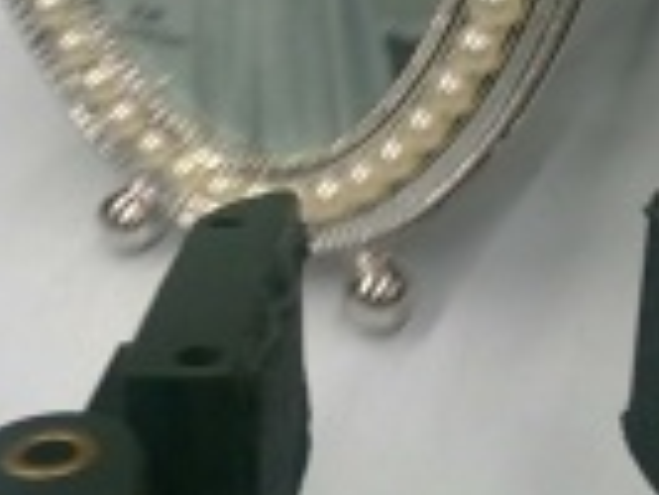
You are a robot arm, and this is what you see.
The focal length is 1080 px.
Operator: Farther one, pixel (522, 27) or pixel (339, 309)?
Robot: pixel (339, 309)
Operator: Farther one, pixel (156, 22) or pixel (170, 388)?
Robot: pixel (156, 22)
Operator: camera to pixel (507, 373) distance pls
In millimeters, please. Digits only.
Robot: 177
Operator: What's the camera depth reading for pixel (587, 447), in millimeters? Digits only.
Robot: 164
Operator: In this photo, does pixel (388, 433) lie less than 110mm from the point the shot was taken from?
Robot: No
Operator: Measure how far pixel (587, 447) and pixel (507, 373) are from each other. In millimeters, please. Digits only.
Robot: 20
